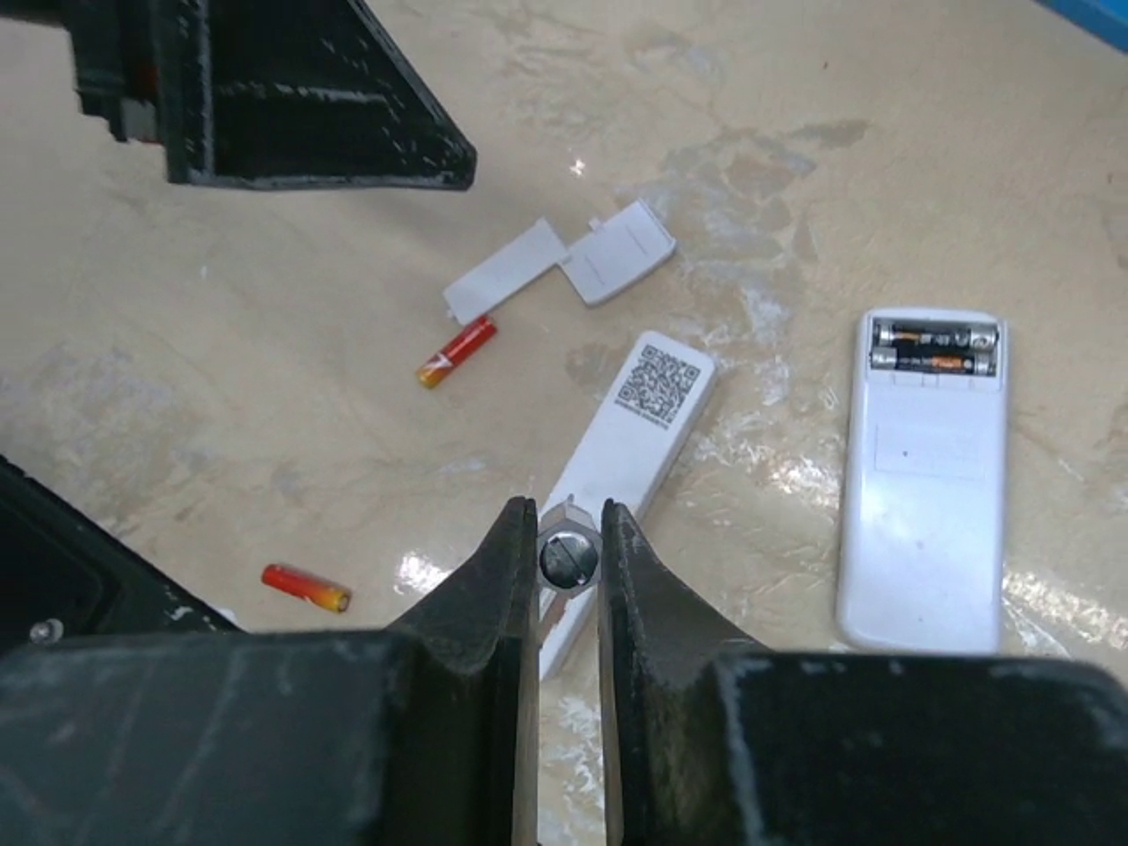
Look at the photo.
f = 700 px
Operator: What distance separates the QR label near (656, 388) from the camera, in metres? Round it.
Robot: 0.28 metres
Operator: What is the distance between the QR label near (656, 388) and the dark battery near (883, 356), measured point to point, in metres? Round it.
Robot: 0.09 metres
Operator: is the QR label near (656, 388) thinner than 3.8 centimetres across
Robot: yes
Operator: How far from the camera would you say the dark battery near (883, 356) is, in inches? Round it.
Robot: 11 inches
